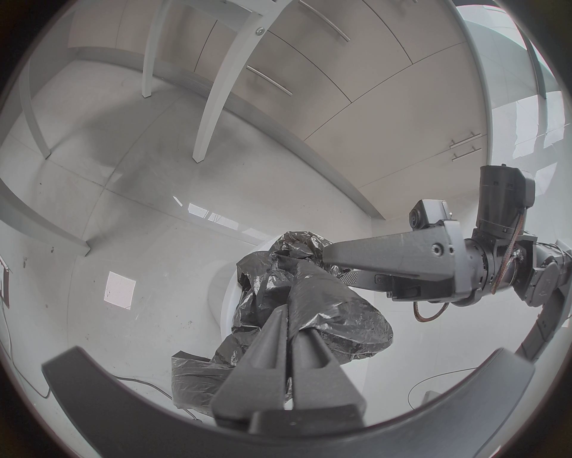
<question>Which of the point at (221, 96) and the point at (206, 303) is at the greater distance from the camera? Tell me briefly.</question>
<answer>The point at (206, 303) is farther.</answer>
<question>Checking: how far is the point at (388, 259) from my camera right now? Tell me briefly.</question>
<answer>Somewhere near 7 centimetres.</answer>
<question>Of the point at (300, 174) and the point at (360, 206), which is a longer way from the camera? Tell me briefly.</question>
<answer>My answer is the point at (360, 206).</answer>
